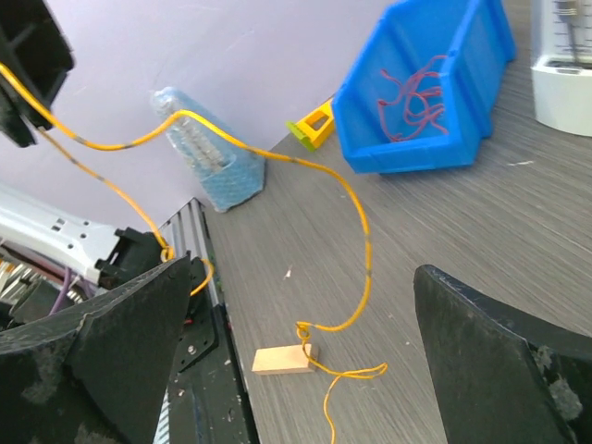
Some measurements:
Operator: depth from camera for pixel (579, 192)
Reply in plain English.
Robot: Pixel (579, 192) has a depth from the camera of 0.339 metres.
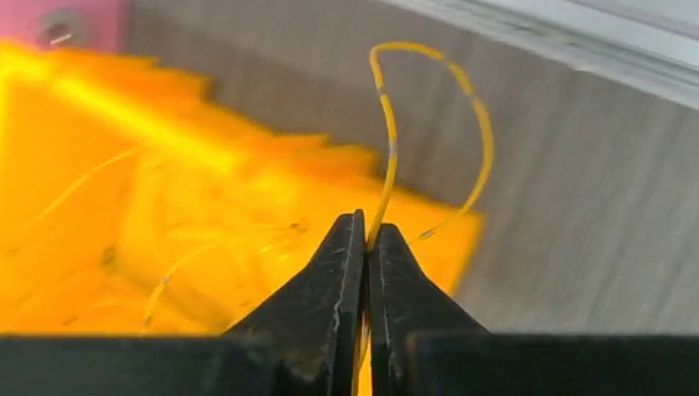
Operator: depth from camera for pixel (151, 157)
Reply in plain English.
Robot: Pixel (151, 157) has a depth from the camera of 0.298 metres.
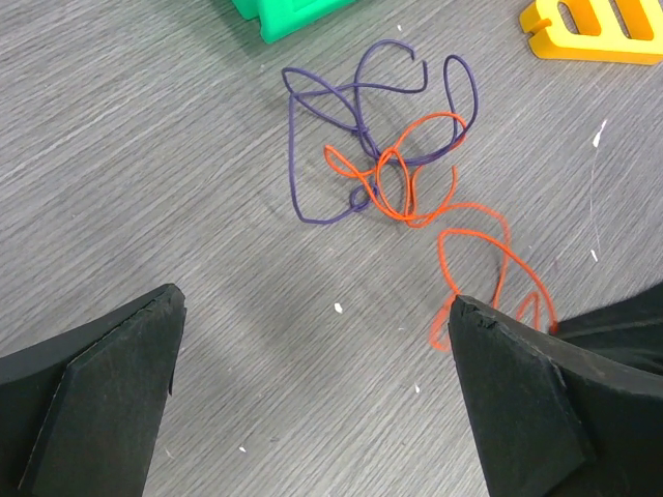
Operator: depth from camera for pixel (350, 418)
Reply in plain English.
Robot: Pixel (350, 418) has a depth from the camera of 0.224 metres.
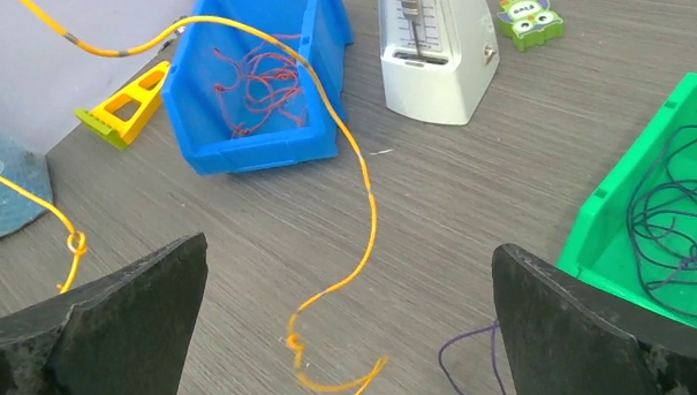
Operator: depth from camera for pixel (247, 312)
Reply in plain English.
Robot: Pixel (247, 312) has a depth from the camera of 0.439 metres.
